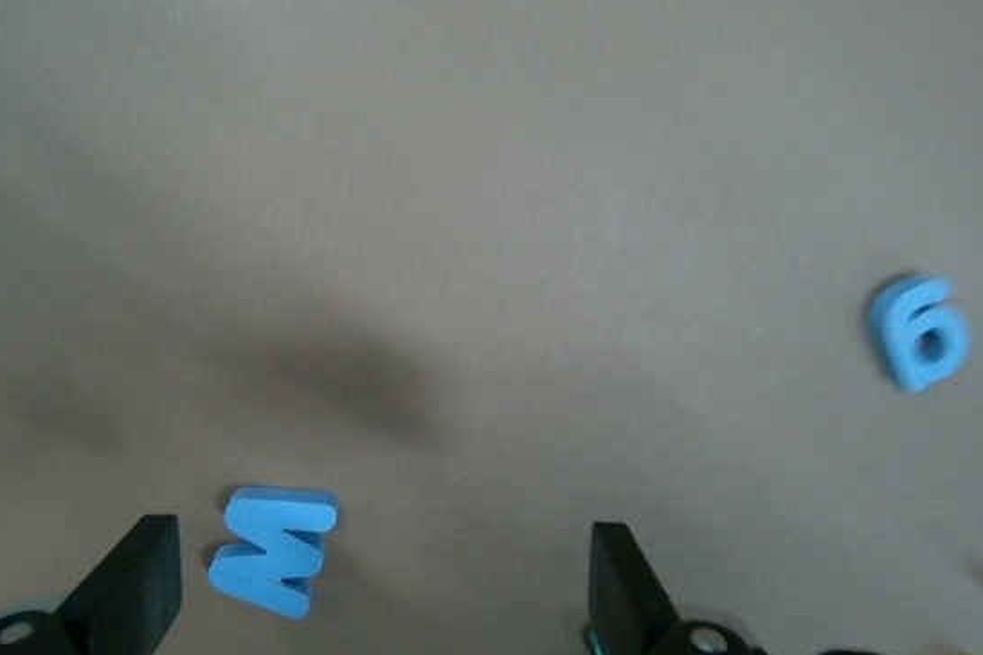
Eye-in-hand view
[request] How wide does the blue plastic letter seen at (919, 333) measure in cm?
[reply] 2.7 centimeters
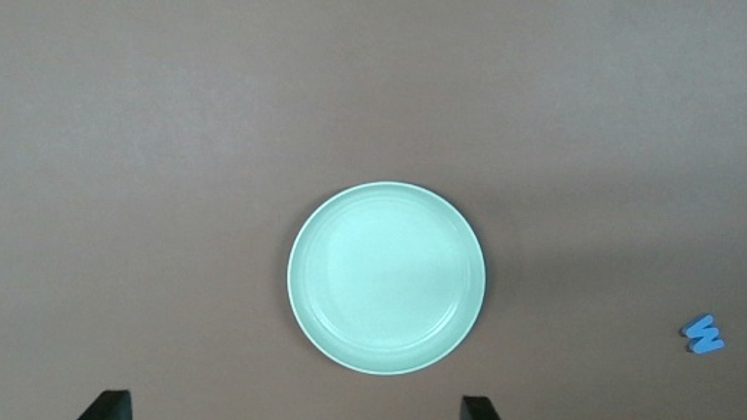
[request] How wide does the pale green plate measure in cm?
[reply] 19.9 centimeters
